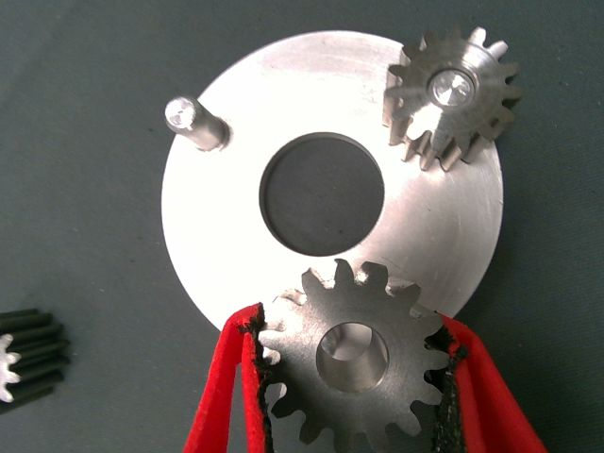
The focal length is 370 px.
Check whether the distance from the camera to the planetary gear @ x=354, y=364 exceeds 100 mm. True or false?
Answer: False
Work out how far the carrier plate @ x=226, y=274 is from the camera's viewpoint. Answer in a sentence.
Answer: Its depth is about 144 mm.
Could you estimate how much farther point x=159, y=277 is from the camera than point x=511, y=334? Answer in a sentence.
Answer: Depth difference is 23 mm.
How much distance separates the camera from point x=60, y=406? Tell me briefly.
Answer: 158 mm.
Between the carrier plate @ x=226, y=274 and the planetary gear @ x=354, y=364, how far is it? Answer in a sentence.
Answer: My estimate is 74 mm.
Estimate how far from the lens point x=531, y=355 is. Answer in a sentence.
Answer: The camera is 131 mm from point x=531, y=355.
